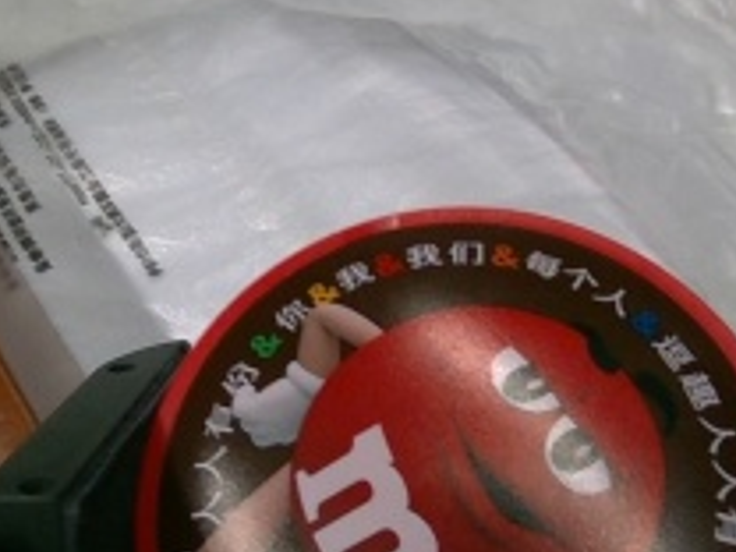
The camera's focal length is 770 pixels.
distance camera the surface at column 175, row 210
Options: 7.2 inches | 3.9 inches
7.2 inches
Taking 1 inch as the threshold, is the round candy tub near column 468, row 483 beyond it from the camera?
Options: No | Yes
Yes
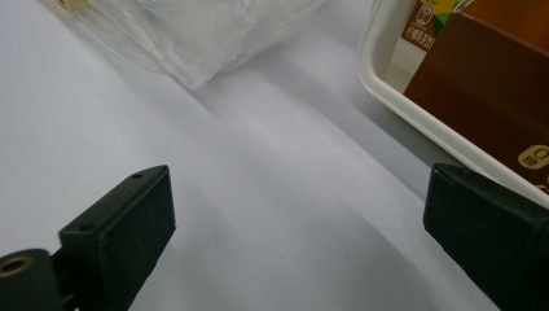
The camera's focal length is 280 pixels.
distance camera the surface at column 369, row 117
Options: 12.3 inches | 5.7 inches
5.7 inches
Taking 9.3 inches as the threshold, is the white plastic tray near column 414, row 122 beyond it from the camera?
Options: No | Yes
No
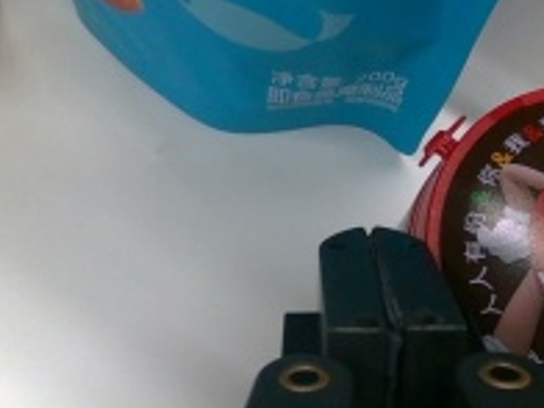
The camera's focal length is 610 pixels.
distance camera the tray near column 12, row 248
Options: 11.9 inches | 6.8 inches | 20.9 inches | 3.9 inches
6.8 inches
Taking 4 inches as the threshold, is the surface at column 273, row 395 beyond it from the camera?
Options: Yes | No
No
